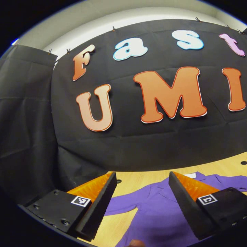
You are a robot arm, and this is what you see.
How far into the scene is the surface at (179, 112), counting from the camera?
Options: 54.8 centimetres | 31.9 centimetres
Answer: 54.8 centimetres
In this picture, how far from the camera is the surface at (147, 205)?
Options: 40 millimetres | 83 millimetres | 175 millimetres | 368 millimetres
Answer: 368 millimetres
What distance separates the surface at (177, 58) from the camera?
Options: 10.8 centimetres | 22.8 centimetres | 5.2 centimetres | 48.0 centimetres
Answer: 48.0 centimetres
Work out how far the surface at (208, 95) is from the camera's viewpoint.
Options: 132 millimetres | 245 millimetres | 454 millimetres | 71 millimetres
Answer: 454 millimetres
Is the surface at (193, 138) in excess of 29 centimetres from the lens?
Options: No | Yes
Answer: Yes
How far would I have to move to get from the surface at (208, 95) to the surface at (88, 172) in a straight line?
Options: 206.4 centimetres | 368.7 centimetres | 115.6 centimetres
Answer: 115.6 centimetres
